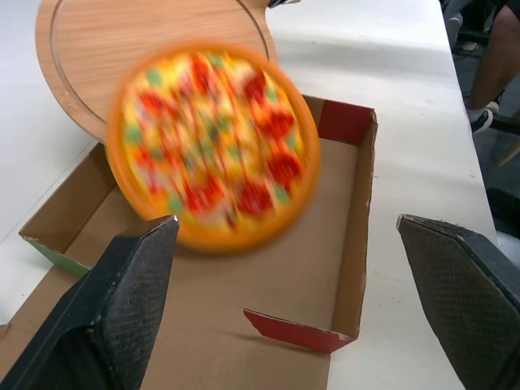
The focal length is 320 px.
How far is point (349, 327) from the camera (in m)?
0.18
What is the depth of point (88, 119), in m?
0.23
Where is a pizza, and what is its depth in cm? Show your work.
Position in the image: (212, 141)
Endpoints: (116, 125), (316, 161)
Size in pixels = sqrt((316 - 116)**2 + (161 - 125)**2) = 203 px
Real size ~ 15.2 cm
Distance from the camera = focal length * real size / size in pixels = 320 * 15.2 / 203 = 24.0 cm
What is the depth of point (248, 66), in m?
0.26
